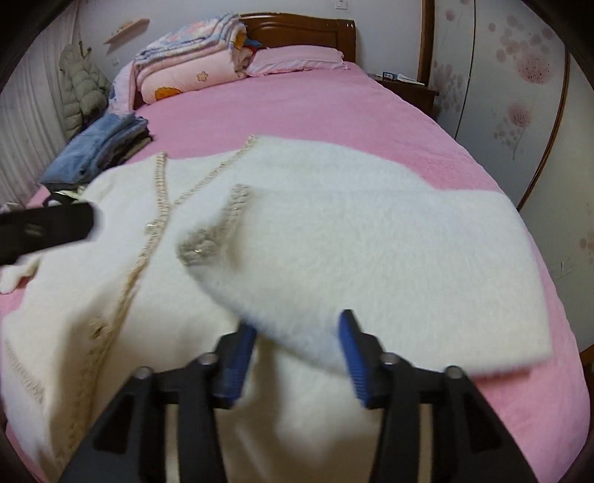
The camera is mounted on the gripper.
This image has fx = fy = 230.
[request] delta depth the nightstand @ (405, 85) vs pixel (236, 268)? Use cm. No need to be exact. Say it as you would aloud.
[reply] eighty-five centimetres
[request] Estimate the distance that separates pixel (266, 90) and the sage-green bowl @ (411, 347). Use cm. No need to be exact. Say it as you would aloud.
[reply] not in view
